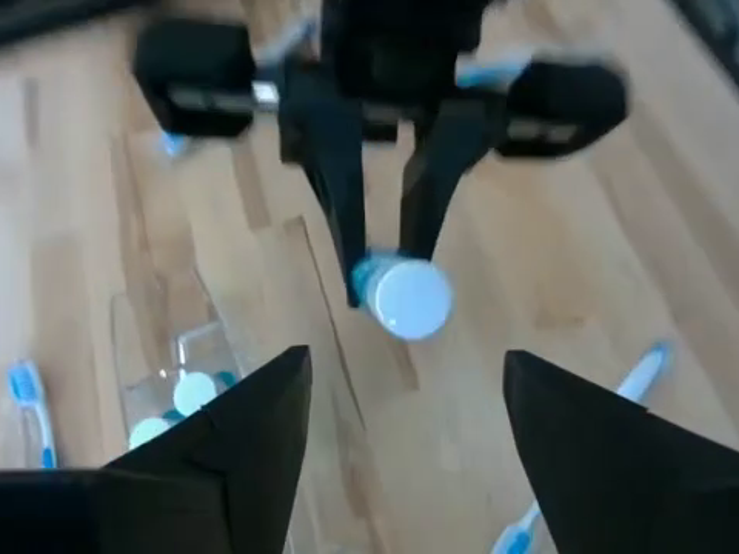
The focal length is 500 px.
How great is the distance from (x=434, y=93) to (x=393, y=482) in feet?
0.753

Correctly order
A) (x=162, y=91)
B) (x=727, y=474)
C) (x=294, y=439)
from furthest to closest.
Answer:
(x=162, y=91) > (x=294, y=439) > (x=727, y=474)

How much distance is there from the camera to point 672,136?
390 mm

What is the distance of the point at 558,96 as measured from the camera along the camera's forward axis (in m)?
0.205

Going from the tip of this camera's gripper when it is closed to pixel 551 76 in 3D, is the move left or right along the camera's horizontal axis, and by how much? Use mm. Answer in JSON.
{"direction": "right", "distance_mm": 66}

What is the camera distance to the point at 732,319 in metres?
0.342

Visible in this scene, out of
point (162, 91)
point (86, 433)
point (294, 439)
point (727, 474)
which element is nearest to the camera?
point (727, 474)

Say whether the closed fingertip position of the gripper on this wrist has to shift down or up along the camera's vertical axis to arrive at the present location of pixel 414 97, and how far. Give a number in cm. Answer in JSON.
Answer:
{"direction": "up", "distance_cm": 9.5}

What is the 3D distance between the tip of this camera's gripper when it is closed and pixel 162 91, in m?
0.148

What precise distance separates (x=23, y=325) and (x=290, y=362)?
1.217 feet

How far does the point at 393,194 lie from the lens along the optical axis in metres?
0.394

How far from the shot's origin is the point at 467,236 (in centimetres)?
37.3

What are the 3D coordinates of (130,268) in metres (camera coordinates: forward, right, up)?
(0.379, -0.184, 0.007)

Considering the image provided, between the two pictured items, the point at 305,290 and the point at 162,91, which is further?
the point at 305,290

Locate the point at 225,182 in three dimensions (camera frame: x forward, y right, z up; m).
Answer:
(0.398, -0.116, 0.076)

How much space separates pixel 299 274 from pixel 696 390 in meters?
0.278

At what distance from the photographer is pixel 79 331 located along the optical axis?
1.206ft

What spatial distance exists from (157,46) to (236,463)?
17.1cm

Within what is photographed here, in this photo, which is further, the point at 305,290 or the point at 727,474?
the point at 305,290

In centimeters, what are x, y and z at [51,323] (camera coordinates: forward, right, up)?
(37.2, -24.2, -3.6)

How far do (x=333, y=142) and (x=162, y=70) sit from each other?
0.067 meters

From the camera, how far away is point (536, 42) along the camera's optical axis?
43.0 centimetres

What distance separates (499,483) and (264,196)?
0.872ft

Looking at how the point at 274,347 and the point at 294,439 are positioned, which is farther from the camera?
the point at 274,347

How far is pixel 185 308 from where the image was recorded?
0.360 metres

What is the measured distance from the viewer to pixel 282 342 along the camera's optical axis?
0.346 m

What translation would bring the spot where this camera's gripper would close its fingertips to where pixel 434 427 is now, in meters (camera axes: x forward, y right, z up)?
(0.210, 0.033, -0.077)
